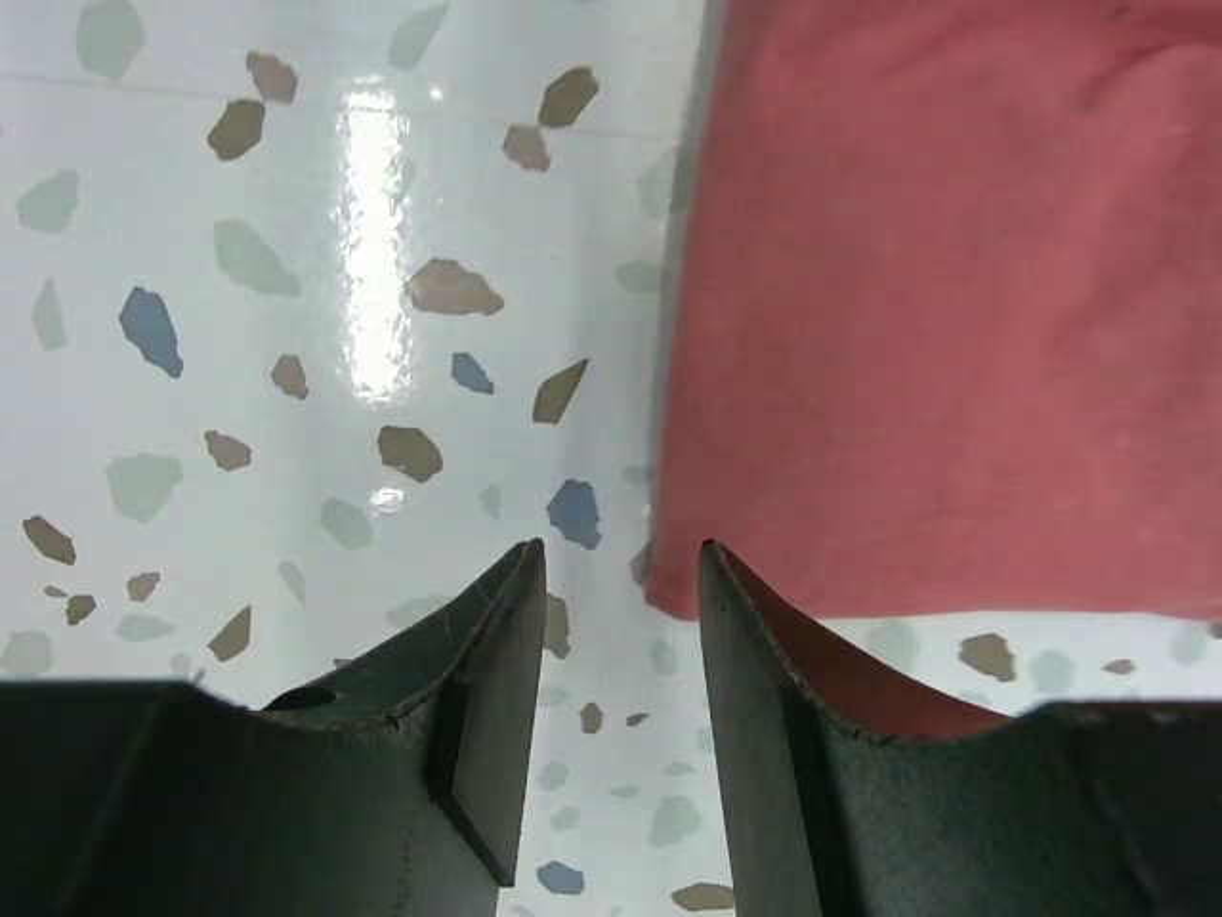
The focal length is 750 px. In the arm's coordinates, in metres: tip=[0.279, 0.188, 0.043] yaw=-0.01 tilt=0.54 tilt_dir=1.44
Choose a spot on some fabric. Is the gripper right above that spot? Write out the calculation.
Fabric: at (944, 396)
Where the gripper would land: (610, 495)
Offset right in the picture ~ 0.080 m
Offset up in the picture ~ 0.023 m
Picture right, in the arm's axes = (cos(yaw), sin(yaw)) = (cos(-0.01), sin(-0.01)) = (1.000, -0.010)
Picture up, in the arm's axes = (-sin(yaw), cos(yaw)) = (0.010, 1.000)
Move = offset right * picture right + offset up * picture up = 0.080 * (1.000, -0.010) + 0.023 * (0.010, 1.000) = (0.080, 0.022) m
Goal = tip + move = (0.279, 0.188) + (0.080, 0.022) = (0.359, 0.210) m
Distance to move = sqrt(0.080**2 + 0.022**2) = 0.083 m
Lined up (within 0.02 m)? 0.083 >= 0.02, so no
